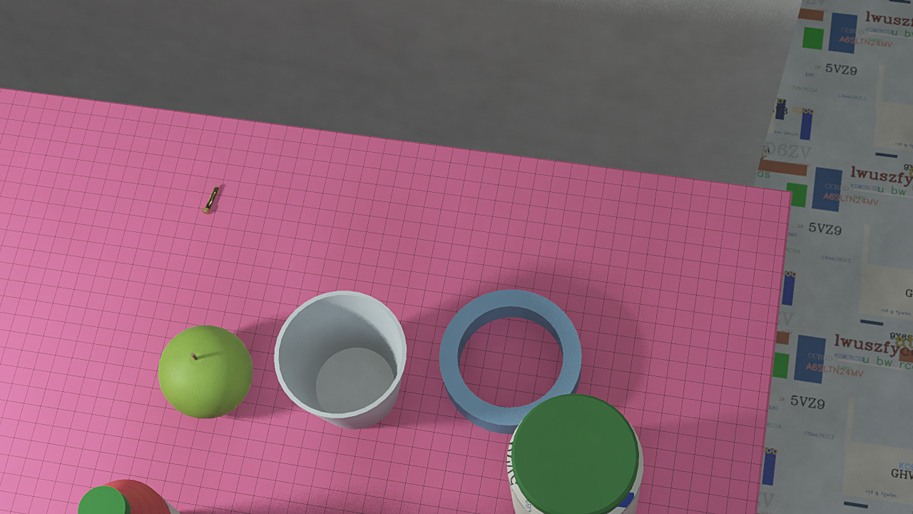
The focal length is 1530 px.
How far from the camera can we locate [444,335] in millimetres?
1102

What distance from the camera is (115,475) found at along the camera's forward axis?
3.630 feet

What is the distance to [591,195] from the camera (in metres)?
1.160

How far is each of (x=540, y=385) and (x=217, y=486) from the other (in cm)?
24.4

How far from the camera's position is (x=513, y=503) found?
105.8cm

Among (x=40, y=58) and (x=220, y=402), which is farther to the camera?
(x=40, y=58)

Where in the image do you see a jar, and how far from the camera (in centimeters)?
(575, 459), 96.4 centimeters

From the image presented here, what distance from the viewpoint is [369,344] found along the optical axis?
1.115 metres

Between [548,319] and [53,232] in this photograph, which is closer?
[548,319]

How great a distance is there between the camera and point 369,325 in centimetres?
109.0

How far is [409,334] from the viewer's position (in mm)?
1130

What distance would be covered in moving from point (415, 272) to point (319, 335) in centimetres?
9.7

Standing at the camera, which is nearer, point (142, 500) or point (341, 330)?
point (142, 500)

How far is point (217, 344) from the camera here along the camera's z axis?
1075 millimetres

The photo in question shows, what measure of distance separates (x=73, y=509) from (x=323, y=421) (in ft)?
0.623

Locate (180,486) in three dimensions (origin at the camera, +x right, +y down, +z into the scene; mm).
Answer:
(-199, 165, 1100)

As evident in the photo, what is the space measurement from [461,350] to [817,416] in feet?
2.872

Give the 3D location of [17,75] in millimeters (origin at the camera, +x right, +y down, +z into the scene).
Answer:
(-572, -237, 1987)
